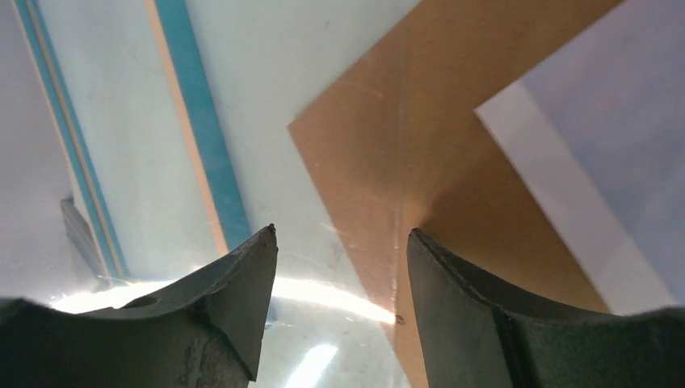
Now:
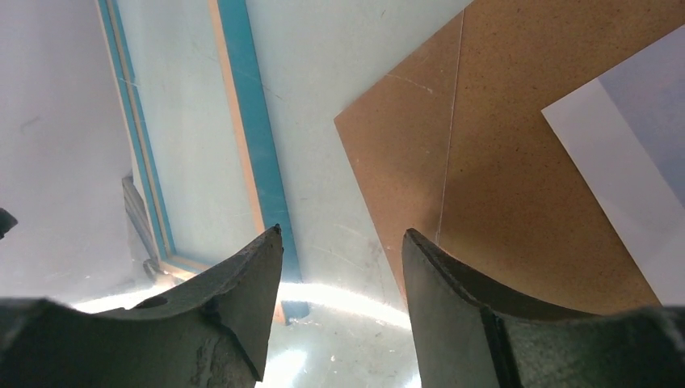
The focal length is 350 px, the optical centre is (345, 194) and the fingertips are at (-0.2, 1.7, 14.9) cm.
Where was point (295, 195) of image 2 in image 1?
[253, 204]
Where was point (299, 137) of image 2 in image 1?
[253, 145]
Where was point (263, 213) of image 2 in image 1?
[222, 223]
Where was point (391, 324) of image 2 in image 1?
[359, 321]
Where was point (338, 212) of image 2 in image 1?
[297, 217]
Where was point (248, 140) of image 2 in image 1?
[201, 151]
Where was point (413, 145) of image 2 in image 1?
[367, 146]
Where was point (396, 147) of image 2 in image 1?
[350, 150]
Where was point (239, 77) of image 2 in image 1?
[187, 88]
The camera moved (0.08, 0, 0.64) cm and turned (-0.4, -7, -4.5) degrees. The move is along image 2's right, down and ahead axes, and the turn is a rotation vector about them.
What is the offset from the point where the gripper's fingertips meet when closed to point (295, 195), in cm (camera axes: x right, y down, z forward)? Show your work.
Match in image 1: (253, 204)
Lens distortion: small
Corrected for the turn = (253, 204) rotated by (0.4, 7, 4.5) degrees = (297, 196)
Disparity in x = 297 - 295 = 2 px, too small to triangulate
Depth ~ 23.0 cm
Right of the camera = (x - centre x) * depth / focal length = (295 - 345) * 23.0 / 350 = -3.3 cm
Down from the camera = (y - centre y) * depth / focal length = (195 - 194) * 23.0 / 350 = 0.1 cm
Offset = (right, down, depth) - fingertips = (-3.3, 0.1, 23.0) - (-0.2, 1.7, 14.9) = (-3.1, -1.6, 8.1) cm
Between the fingers? no
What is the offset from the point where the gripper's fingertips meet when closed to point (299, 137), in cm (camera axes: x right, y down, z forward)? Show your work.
Match in image 1: (253, 145)
Lens distortion: small
Corrected for the turn = (253, 145) rotated by (0.4, 7, 4.5) degrees = (301, 138)
Disparity in x = 301 - 299 = 2 px, too small to triangulate
Depth ~ 21.4 cm
Right of the camera = (x - centre x) * depth / focal length = (299 - 345) * 21.4 / 350 = -2.8 cm
Down from the camera = (y - centre y) * depth / focal length = (137 - 194) * 21.4 / 350 = -3.5 cm
Offset = (right, down, depth) - fingertips = (-2.8, -3.5, 21.4) - (-0.2, 1.7, 14.9) = (-2.6, -5.2, 6.5) cm
Between the fingers? no
